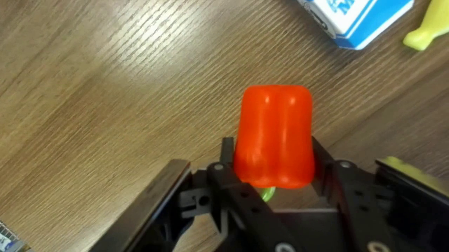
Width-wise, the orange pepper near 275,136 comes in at 4 cm.
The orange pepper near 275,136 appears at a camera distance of 14 cm.
